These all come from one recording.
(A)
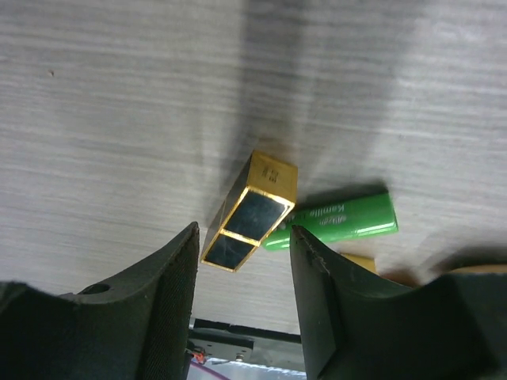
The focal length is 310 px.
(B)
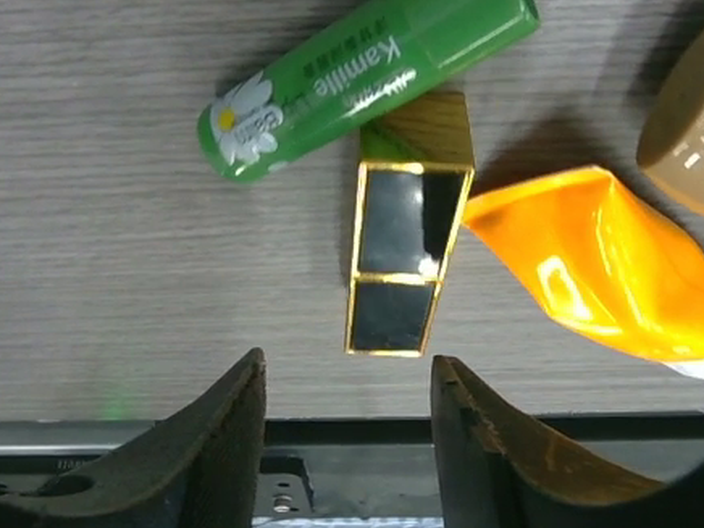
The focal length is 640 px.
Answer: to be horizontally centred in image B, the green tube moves left.
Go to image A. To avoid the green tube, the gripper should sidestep left.
